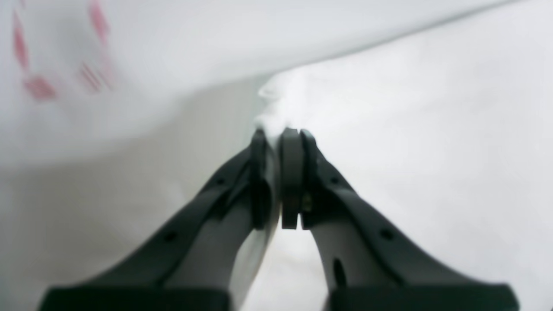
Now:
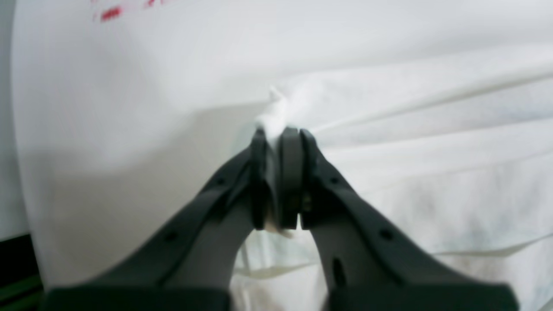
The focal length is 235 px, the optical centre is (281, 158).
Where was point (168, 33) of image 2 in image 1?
[106, 125]
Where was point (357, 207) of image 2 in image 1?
on the gripper
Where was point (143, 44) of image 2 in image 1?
[73, 135]
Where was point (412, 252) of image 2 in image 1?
on the gripper
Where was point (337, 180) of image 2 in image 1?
on the gripper
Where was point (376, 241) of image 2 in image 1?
on the gripper
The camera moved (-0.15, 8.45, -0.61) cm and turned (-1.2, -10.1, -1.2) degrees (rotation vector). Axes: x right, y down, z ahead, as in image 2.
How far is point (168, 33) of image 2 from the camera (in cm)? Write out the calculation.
Match in image 1: (106, 125)
Lens distortion: small
Without the rotation = (106, 125) rotated by (1.2, 10.1, 1.2) degrees = (164, 121)
Disparity in y = 121 - 33 = 88 px
Pixels from centre = 121 - 158 = -37 px
Depth = (focal length * move down - pixels from centre * move ahead) / disparity = (235 * 8.45 - (-37) * (-0.61)) / 88 = (1985.75 - 22.57) / 88 = 1963.18 / 88 = 22.3 cm
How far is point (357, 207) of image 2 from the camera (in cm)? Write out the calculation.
Match in image 1: it moves with the camera, so can't triangulate
Depth: about 7.1 cm
